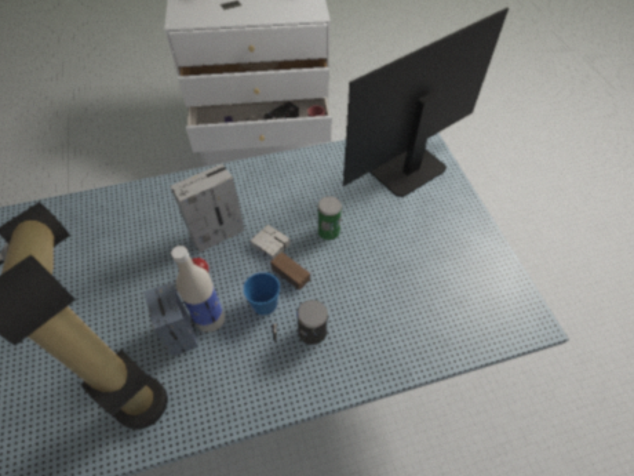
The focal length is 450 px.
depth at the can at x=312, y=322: 103.7 cm
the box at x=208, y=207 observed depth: 118.5 cm
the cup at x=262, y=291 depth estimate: 119.5 cm
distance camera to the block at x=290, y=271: 120.7 cm
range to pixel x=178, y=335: 103.8 cm
